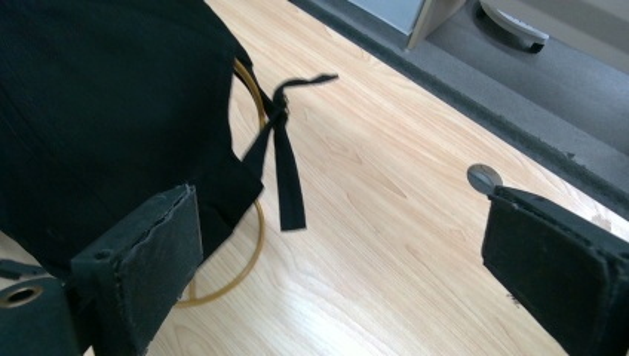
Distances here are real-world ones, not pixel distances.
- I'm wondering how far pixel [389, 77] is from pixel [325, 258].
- About 32 cm.
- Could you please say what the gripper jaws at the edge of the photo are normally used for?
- Grasping and holding objects
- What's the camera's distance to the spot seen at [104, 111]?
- Its depth is about 14 cm.
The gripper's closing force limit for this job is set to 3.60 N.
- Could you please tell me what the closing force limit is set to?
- 3.60 N
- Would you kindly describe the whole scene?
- A light surface with a wood-grain look fills much of the view, with a large black item on the left that has dark straps and a thin yellowish-brown loop beside it. Dark gripper jaws reach in from the lower left and right edges. A grey area is visible at the upper right.
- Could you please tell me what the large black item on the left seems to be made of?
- It seems to be made of black fabric.
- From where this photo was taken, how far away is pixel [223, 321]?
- Around 31 cm.
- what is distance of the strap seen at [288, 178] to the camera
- Maybe 21 cm.
